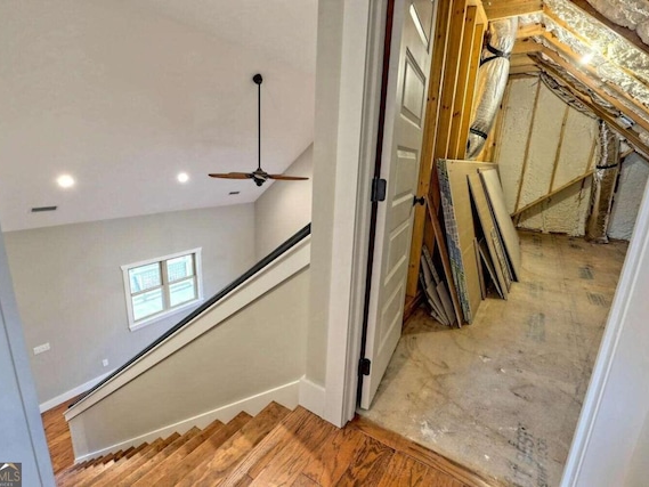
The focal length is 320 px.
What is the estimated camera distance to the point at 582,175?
15.3ft

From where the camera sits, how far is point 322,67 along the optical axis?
1.12 metres

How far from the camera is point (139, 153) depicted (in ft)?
12.3

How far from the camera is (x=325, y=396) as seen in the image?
4.63ft

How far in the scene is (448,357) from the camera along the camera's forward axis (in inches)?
78.1

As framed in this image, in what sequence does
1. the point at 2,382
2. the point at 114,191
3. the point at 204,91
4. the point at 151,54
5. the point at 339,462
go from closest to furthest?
the point at 2,382
the point at 339,462
the point at 151,54
the point at 204,91
the point at 114,191

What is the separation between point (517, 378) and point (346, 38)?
192cm

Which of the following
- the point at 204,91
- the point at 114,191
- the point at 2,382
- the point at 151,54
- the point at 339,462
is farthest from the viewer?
the point at 114,191

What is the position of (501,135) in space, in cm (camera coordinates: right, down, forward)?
(272, -167, 501)

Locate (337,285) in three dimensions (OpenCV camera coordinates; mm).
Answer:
(48, 167, 1265)

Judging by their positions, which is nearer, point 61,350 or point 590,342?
point 590,342

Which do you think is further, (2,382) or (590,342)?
(590,342)

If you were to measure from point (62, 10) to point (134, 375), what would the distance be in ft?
8.53

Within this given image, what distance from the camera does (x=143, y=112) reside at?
3235 millimetres

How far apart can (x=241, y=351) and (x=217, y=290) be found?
5.27m

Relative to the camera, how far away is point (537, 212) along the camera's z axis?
204 inches

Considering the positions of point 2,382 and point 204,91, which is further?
point 204,91

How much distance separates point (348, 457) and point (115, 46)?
10.6ft

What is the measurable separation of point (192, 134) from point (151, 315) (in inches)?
138

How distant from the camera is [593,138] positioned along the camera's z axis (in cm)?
451

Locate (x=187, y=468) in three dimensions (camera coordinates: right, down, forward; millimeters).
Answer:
(-731, 1197, 1672)

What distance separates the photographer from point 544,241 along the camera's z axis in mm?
4741

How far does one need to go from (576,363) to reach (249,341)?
77.2 inches
